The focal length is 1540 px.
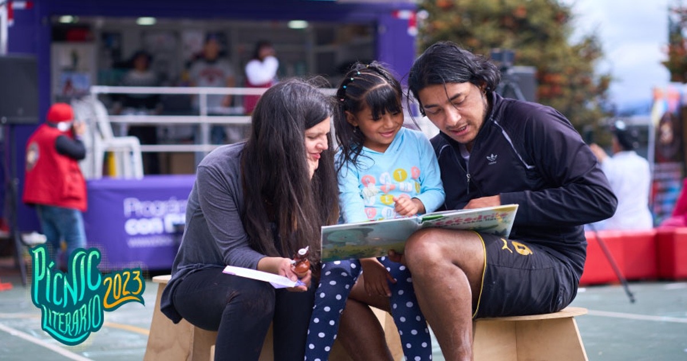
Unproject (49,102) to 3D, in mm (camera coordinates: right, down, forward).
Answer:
(-2781, -734, 14581)

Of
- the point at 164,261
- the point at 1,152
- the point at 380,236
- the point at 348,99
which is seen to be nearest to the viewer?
the point at 380,236

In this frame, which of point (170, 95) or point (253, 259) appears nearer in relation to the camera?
point (253, 259)

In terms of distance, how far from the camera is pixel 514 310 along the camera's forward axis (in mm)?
4965

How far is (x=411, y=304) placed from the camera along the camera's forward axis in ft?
16.7

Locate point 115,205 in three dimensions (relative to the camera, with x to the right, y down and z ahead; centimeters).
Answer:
(-203, 23, 1371)

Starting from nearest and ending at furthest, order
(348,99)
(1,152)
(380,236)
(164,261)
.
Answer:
(380,236), (348,99), (164,261), (1,152)

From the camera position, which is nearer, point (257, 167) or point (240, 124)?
point (257, 167)

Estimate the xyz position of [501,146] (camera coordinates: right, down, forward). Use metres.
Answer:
(0.53, -0.11, 5.19)

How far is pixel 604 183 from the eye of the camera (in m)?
5.00

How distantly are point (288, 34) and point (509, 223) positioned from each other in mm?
16012

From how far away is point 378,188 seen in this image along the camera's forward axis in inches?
218

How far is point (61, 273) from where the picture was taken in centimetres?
581

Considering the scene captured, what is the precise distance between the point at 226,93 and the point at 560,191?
11.3 m

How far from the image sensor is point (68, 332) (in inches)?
231

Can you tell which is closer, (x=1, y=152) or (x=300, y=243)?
(x=300, y=243)

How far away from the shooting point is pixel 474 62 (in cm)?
525

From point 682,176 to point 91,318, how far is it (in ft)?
58.3

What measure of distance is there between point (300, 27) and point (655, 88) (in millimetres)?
6068

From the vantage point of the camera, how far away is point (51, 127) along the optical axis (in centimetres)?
1323

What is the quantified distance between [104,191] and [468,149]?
8.59m

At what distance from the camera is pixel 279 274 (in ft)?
15.3

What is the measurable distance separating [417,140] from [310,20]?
34.8 ft
